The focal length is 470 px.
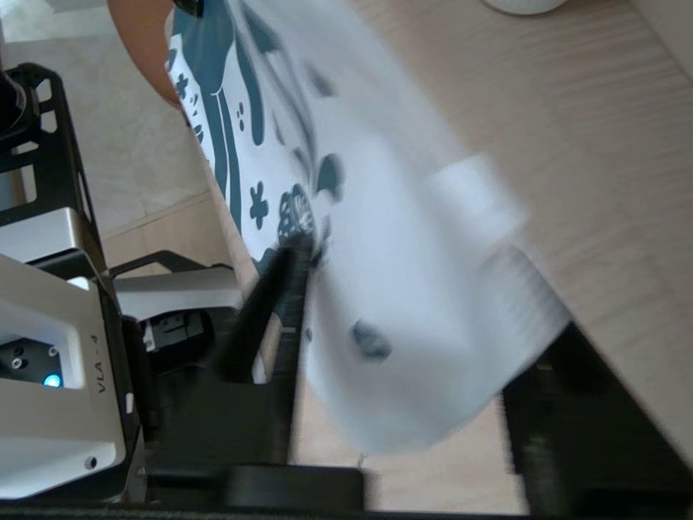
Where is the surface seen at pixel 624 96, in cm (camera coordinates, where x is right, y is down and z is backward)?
(19.4, -11.4, -31.4)

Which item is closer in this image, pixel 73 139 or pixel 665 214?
pixel 665 214

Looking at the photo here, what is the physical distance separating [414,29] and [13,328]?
41.9cm

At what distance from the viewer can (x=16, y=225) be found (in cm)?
52.0

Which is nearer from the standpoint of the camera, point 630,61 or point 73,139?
point 630,61

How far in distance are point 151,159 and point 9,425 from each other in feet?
3.862

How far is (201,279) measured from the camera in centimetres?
89.3

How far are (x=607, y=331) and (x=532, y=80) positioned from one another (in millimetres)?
187

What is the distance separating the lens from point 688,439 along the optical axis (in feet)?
0.744

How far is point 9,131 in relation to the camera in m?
0.555

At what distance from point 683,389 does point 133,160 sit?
1445 millimetres

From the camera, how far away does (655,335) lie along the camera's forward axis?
0.250 meters

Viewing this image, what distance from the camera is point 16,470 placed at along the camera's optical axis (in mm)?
401

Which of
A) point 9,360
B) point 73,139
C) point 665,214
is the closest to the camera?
point 665,214

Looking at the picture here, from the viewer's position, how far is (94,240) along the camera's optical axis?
54.3 centimetres

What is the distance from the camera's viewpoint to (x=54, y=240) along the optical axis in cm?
51.1

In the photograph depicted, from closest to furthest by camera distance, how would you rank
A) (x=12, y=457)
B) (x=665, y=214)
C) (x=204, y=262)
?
1. (x=665, y=214)
2. (x=12, y=457)
3. (x=204, y=262)

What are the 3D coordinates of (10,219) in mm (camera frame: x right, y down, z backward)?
(-381, -46, -527)

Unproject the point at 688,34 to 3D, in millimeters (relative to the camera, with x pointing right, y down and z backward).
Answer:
(226, -149, -294)

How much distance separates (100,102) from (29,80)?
1.002m

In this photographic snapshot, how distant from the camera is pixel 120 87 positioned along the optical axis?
149.6cm

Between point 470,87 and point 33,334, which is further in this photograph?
point 33,334

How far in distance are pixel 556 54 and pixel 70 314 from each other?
0.481 m
